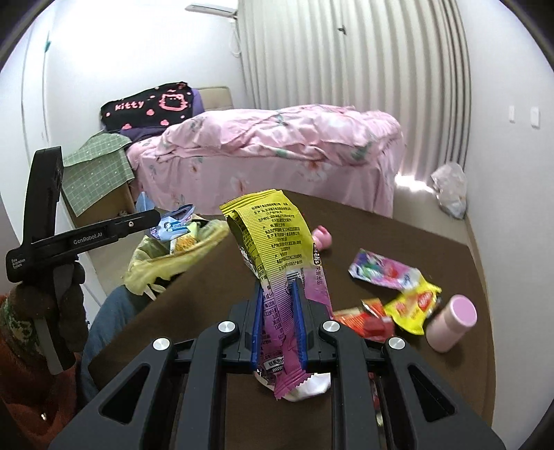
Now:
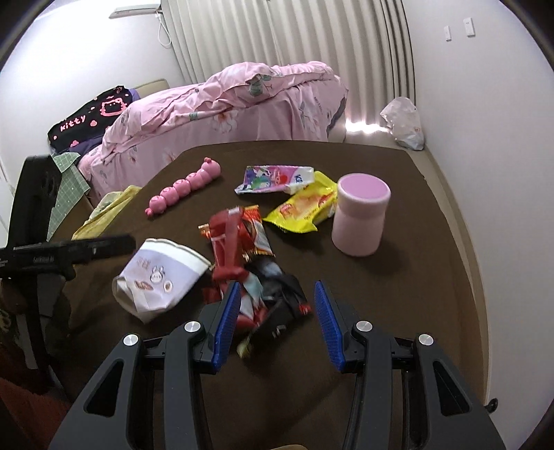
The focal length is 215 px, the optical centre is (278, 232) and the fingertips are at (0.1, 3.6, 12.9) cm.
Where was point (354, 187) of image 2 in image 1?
[459, 311]
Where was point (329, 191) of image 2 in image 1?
[422, 290]
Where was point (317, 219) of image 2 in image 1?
[421, 321]
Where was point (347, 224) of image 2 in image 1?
[445, 333]
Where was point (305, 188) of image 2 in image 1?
[413, 290]
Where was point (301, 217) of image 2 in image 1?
[409, 315]
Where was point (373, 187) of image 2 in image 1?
[469, 312]
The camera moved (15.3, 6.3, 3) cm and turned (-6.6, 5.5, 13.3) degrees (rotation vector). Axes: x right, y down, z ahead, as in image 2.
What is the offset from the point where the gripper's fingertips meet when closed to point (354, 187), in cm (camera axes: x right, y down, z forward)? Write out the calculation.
In image 1: (459, 311)
Lens distortion: too large to triangulate
Depth ≈ 17.6 cm
Right of the camera ≈ 6.7 cm
Down from the camera ≈ -3.9 cm
Offset = (right, down, depth) - fingertips = (6.7, -3.9, 17.6) - (0.1, 3.6, 12.9) = (6.6, -7.5, 4.7) cm
Between the fingers? no
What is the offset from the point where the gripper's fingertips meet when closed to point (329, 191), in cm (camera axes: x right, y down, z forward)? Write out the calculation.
In image 1: (422, 290)
Lens distortion: too large to triangulate
Depth ≈ 27.3 cm
Right of the camera ≈ 6.7 cm
Down from the camera ≈ -5.3 cm
Offset = (right, down, depth) - fingertips = (6.7, -5.3, 27.3) - (0.1, 3.6, 12.9) = (6.6, -8.9, 14.4) cm
Between the fingers? no
